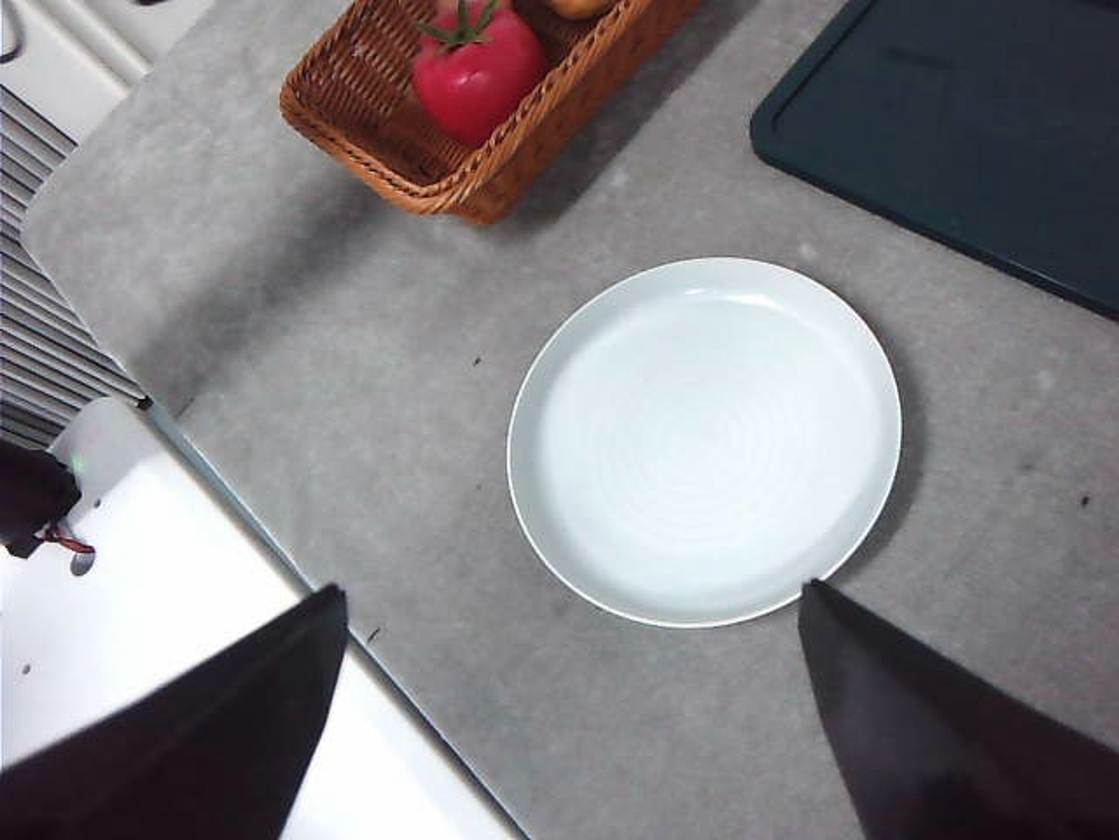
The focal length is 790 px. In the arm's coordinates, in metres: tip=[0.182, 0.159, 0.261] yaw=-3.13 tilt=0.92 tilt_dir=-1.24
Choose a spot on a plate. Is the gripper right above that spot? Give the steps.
Plate: at (705, 427)
Going straight down, the gripper lands at: (794, 753)
Gap right in the picture ≈ -0.022 m
Gap up in the picture ≈ 0.144 m
Picture right, in the arm's axes = (cos(yaw), sin(yaw)) = (cos(-3.13), sin(-3.13)) = (-1.000, -0.012)
Picture up, in the arm's axes = (-sin(yaw), cos(yaw)) = (0.012, -1.000)
Move = gap right × picture right + gap up × picture up = -0.022 × (-1.000, -0.012) + 0.144 × (0.012, -1.000) = (0.024, -0.144) m
New position = tip + move = (0.182, 0.159) + (0.024, -0.144) = (0.206, 0.015) m
Length of the move = √(0.024² + (-0.144)²) = 0.146 m
Lined up (within 0.02 m)? 0.146 ≥ 0.02, so no
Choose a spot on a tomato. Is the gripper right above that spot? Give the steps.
Tomato: at (479, 60)
Going straight down, the gripper lands at: (794, 753)
Gap right in the picture ≈ -0.117 m
Gap up in the picture ≈ 0.355 m
Picture right, in the arm's axes = (cos(yaw), sin(yaw)) = (cos(-3.13), sin(-3.13)) = (-1.000, -0.012)
Picture up, in the arm's axes = (-sin(yaw), cos(yaw)) = (0.012, -1.000)
Move = gap right × picture right + gap up × picture up = -0.117 × (-1.000, -0.012) + 0.355 × (0.012, -1.000) = (0.121, -0.354) m
New position = tip + move = (0.182, 0.159) + (0.121, -0.354) = (0.303, -0.195) m
Length of the move = √(0.121² + (-0.354)²) = 0.374 m
Lined up (within 0.02 m)? 0.374 ≥ 0.02, so no
